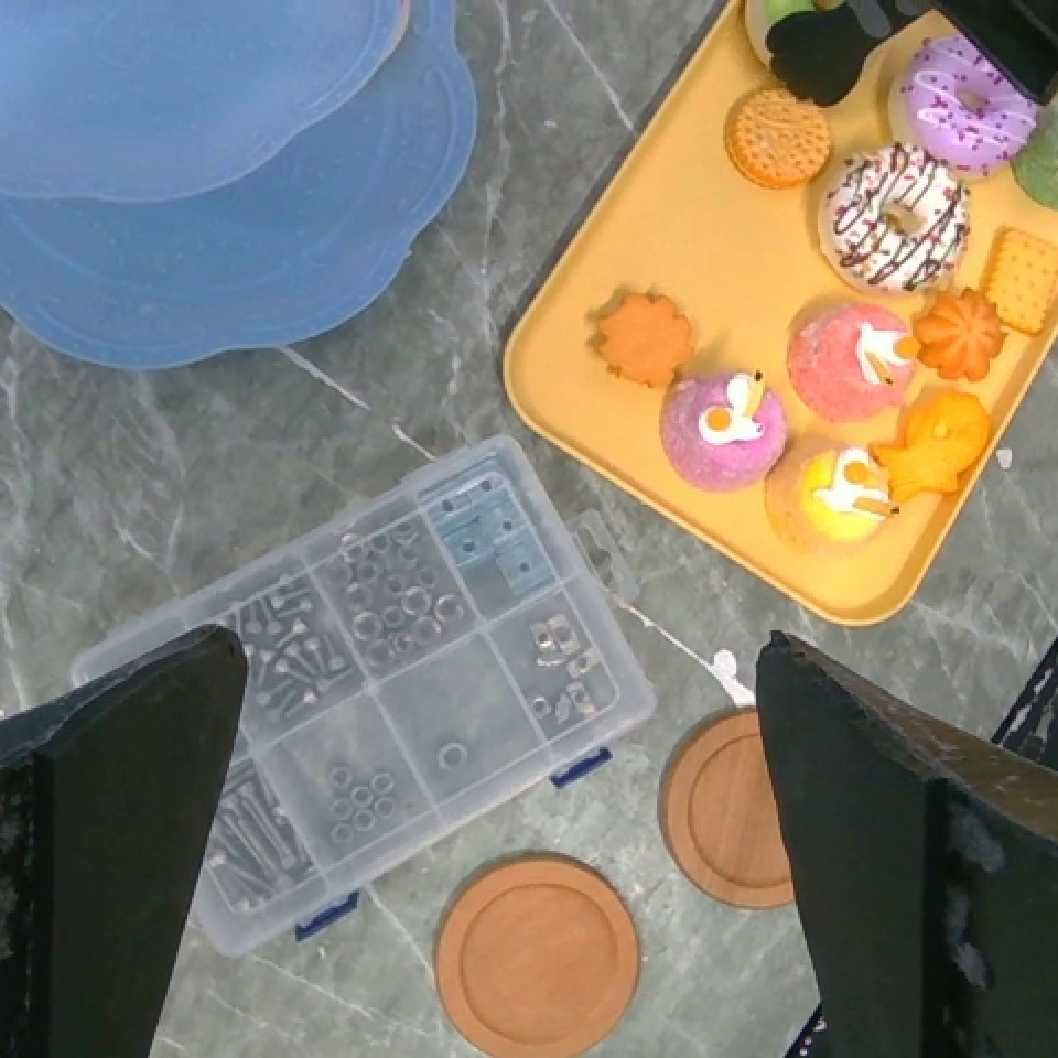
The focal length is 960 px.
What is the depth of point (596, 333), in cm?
44.3
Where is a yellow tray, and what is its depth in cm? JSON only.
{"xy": [695, 236], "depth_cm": 45.3}
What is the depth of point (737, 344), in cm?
45.2
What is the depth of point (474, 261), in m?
0.442
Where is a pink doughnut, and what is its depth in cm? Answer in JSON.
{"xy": [966, 115], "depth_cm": 44.2}
